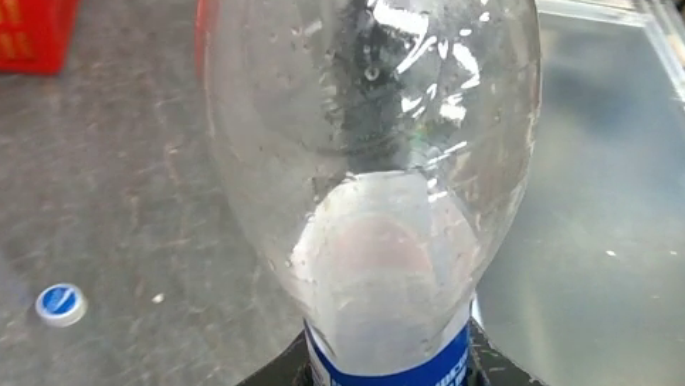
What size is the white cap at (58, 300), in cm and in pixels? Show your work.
Real size ≈ 3.3 cm
Opposite edges: (51, 286), (70, 324)
Size in the image = √((70 - 51)² + (324 - 286)²) = 42 px
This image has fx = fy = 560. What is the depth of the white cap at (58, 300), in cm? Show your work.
Distance from the camera = focal length × real size / size in the image = 560 × 3.3 / 42 = 44.0 cm
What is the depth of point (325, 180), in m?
0.087
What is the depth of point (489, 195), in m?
0.093
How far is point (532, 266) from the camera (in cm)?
56.2
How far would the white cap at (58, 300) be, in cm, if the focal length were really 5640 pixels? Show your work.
Distance from the camera = focal length × real size / size in the image = 5640 × 3.3 / 42 = 443.1 cm
